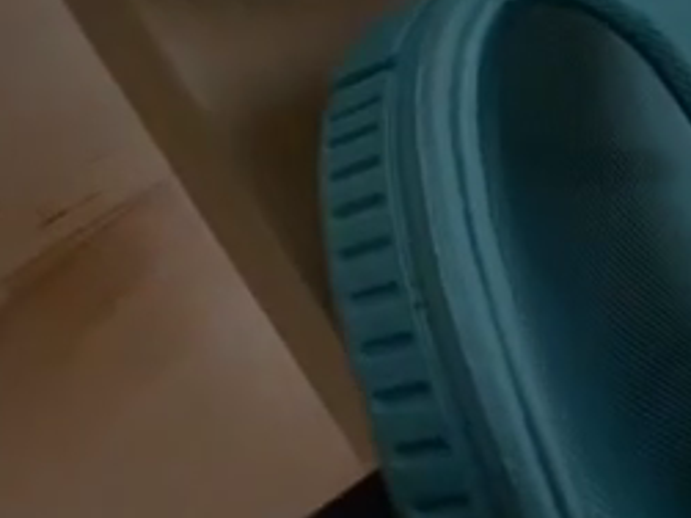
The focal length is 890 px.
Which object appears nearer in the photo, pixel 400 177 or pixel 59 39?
pixel 400 177

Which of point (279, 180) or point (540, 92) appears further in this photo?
point (279, 180)

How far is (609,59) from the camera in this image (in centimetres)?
12.3

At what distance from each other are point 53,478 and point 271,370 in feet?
0.29

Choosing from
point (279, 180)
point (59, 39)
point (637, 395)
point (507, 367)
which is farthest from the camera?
point (59, 39)

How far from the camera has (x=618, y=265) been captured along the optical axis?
0.387ft

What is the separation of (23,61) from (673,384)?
23.7 cm

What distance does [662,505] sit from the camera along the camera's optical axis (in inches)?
4.28

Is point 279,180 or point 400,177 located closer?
point 400,177

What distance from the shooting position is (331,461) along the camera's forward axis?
0.34m

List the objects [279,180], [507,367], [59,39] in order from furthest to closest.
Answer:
[59,39] → [279,180] → [507,367]

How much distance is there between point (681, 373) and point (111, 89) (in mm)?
240

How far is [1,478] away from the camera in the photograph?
254 millimetres

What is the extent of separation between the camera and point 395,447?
86mm

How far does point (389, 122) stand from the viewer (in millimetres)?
94

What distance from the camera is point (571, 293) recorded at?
0.366 ft

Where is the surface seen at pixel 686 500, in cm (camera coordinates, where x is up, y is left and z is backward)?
(-3.2, -4.5, -11.1)

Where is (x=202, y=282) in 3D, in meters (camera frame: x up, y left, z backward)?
(-0.009, 0.047, -0.319)

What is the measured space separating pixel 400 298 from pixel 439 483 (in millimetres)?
18

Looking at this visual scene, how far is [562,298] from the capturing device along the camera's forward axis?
0.11 metres

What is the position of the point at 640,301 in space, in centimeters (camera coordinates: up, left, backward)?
(-0.6, -4.1, -11.9)

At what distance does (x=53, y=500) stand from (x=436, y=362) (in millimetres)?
207
